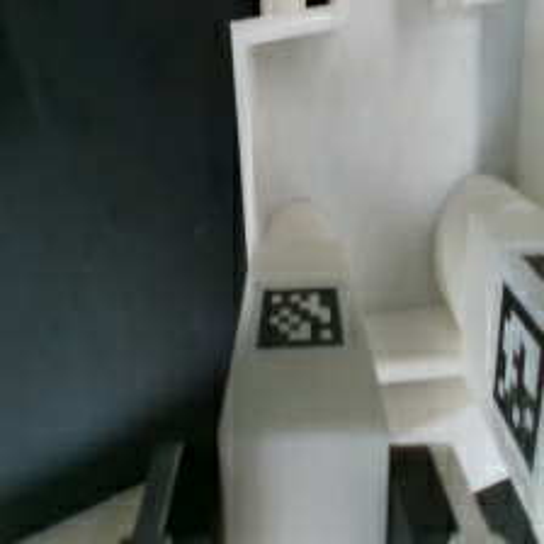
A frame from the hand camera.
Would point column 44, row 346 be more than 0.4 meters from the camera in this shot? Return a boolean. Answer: false
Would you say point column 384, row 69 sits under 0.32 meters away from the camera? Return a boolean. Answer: true
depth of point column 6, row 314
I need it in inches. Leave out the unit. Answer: 6.7
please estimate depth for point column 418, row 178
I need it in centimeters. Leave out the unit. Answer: 14.8
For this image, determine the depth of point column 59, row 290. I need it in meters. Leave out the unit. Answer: 0.166
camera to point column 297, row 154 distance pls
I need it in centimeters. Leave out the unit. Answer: 13.3
